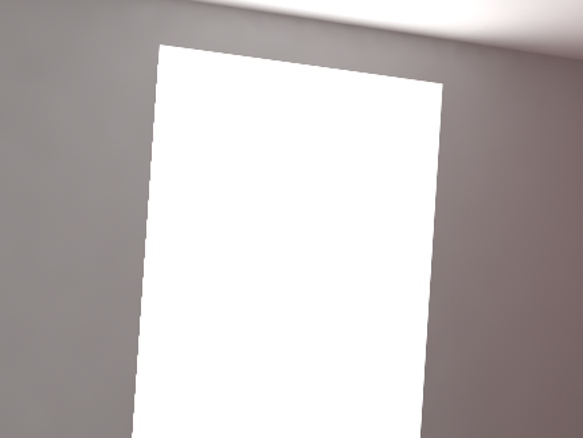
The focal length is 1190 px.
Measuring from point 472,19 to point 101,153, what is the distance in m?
1.64

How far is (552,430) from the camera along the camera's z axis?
5.50 metres

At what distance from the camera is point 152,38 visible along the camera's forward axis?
4939mm

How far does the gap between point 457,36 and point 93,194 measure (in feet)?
5.82

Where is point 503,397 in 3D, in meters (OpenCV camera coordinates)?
(0.95, 0.81, 5.41)

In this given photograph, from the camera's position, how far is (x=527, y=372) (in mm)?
5466

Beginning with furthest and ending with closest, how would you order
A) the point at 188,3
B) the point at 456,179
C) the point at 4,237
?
1. the point at 456,179
2. the point at 188,3
3. the point at 4,237

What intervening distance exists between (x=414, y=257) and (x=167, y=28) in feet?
5.03

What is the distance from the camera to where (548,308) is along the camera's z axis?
5526 millimetres

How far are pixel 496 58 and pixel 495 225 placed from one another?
29.6 inches

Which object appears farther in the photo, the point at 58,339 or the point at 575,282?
the point at 575,282

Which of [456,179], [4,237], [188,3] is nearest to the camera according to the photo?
[4,237]

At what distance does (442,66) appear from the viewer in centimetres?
541

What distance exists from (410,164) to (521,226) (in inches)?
22.9

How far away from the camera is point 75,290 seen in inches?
187

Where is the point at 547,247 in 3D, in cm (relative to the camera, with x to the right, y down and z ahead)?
(117, 14, 555)

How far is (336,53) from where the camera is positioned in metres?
5.23

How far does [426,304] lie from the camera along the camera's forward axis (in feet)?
17.5

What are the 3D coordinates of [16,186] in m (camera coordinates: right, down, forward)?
(-1.09, -0.13, 4.70)

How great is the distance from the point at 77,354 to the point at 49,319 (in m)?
0.18

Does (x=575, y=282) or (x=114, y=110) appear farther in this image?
(x=575, y=282)

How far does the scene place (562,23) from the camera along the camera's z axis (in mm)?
5069
